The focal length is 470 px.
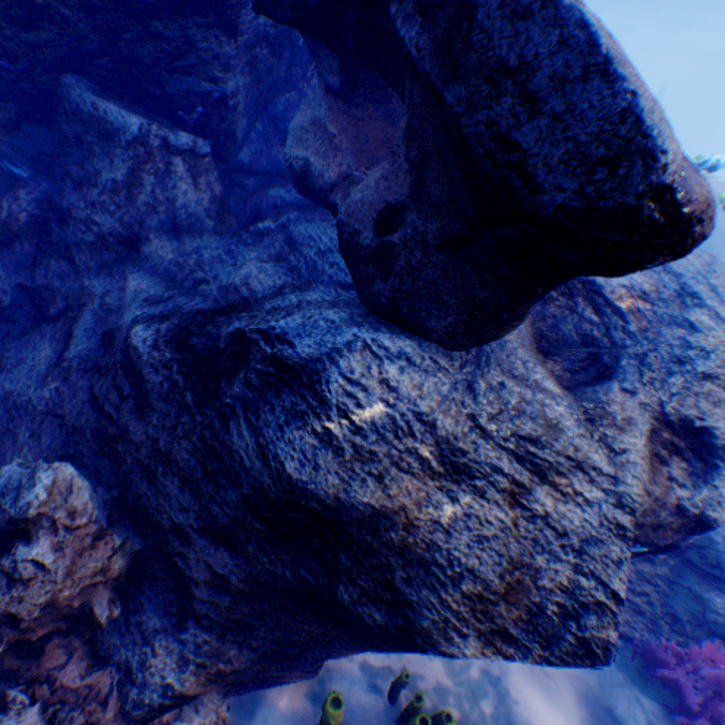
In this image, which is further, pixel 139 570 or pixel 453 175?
pixel 139 570

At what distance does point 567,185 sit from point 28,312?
165 inches

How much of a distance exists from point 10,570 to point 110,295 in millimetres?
1995

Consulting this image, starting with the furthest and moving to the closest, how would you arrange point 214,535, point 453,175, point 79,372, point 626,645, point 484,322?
1. point 626,645
2. point 79,372
3. point 214,535
4. point 484,322
5. point 453,175

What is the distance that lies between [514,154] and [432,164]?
0.61 m

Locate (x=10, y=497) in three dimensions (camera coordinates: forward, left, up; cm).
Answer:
(223, 177, -68)

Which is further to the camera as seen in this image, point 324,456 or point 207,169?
point 207,169

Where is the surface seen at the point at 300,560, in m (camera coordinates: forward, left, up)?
(2.35, 0.32, -0.98)

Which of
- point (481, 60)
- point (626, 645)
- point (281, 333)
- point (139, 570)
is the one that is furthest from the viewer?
point (626, 645)

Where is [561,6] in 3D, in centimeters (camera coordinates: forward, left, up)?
(140, -58, 105)

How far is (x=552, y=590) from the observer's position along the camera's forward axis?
90.5 inches

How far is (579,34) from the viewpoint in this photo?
54.0 inches

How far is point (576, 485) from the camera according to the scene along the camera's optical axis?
2.38 meters

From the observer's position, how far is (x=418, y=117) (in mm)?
2165

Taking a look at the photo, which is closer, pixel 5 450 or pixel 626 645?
pixel 5 450

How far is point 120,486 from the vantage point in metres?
2.75

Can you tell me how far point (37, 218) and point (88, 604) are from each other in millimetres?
3070

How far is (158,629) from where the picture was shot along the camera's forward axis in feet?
8.52

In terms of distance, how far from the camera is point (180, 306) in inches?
113

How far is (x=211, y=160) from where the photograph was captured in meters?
3.78

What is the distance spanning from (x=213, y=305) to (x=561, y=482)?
2.17m

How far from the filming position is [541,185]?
146 cm

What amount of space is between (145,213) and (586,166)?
124 inches
